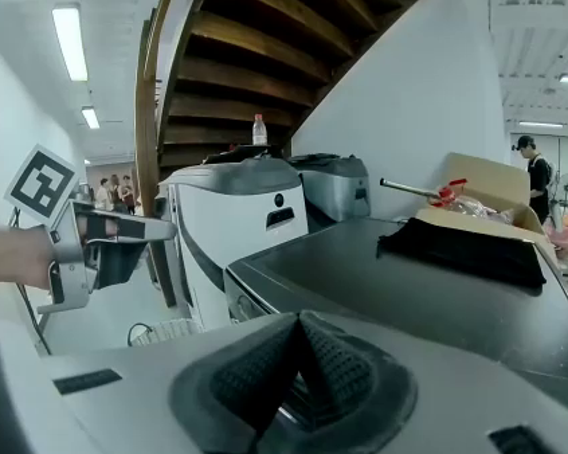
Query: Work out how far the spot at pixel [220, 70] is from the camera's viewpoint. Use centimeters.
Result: I'd say 105.4 cm.
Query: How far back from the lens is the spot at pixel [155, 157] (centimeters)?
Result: It's 135.5 cm away.
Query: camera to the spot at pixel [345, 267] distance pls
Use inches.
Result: Looks like 14.3 in.
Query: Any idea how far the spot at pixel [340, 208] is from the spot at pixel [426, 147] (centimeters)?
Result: Looks like 77.6 cm.
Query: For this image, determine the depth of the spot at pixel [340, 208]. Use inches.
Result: Roughly 46.4 in from the viewpoint.
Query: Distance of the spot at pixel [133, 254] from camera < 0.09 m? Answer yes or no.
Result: No
